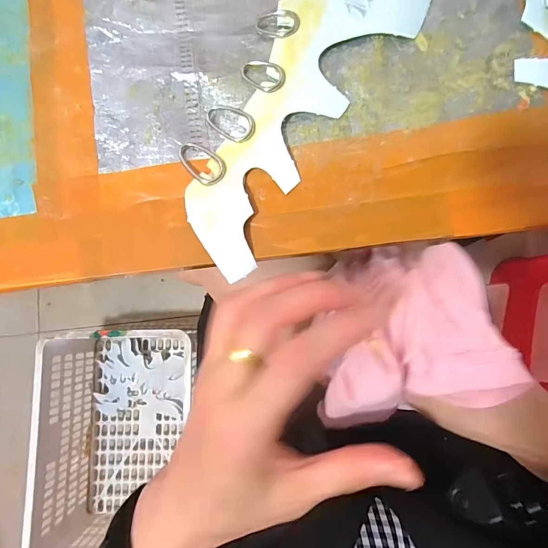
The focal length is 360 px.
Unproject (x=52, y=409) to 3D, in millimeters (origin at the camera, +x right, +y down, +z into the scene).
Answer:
(-468, 287, 765)

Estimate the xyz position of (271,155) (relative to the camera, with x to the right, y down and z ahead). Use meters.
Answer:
(-0.001, -0.075, 0.228)

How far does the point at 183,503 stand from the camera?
0.182 m

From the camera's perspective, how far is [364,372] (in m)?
0.186

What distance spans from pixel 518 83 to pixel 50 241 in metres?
0.315

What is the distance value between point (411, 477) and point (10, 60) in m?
0.349

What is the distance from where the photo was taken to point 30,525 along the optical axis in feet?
2.303

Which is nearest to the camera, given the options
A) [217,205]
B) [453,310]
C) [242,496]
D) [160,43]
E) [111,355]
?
[242,496]

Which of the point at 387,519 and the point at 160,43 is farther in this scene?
the point at 160,43

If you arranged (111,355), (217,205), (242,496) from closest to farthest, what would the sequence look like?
(242,496) → (217,205) → (111,355)

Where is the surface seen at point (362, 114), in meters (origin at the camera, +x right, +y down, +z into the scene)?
(0.057, -0.104, 0.235)

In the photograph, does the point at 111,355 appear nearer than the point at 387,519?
No

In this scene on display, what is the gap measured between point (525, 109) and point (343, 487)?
0.247 metres

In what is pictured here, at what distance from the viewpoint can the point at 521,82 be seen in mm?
231

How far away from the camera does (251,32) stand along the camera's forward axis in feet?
0.806

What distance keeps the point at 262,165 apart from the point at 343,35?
101 mm

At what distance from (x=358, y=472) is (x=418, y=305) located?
0.091 m

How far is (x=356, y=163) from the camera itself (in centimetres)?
23.1

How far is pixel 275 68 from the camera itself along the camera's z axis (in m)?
0.232

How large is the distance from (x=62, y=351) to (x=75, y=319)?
0.699 feet

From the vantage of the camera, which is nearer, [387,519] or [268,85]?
[387,519]

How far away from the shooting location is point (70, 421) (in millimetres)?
813

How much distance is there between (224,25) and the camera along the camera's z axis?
249 millimetres
